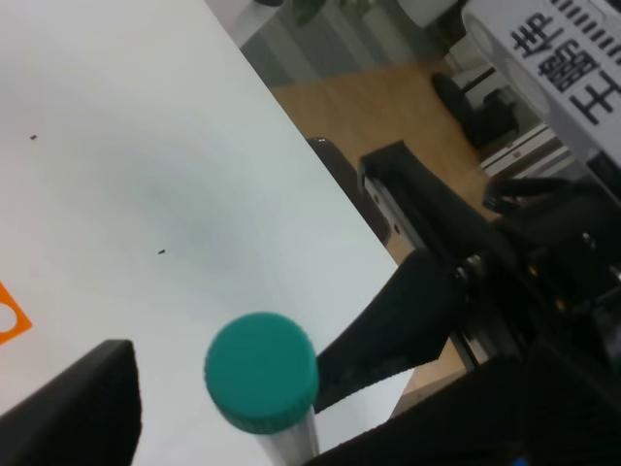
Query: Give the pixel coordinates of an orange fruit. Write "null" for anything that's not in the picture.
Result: null
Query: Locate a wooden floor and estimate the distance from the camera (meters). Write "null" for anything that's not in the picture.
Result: (388, 108), 3.1 m
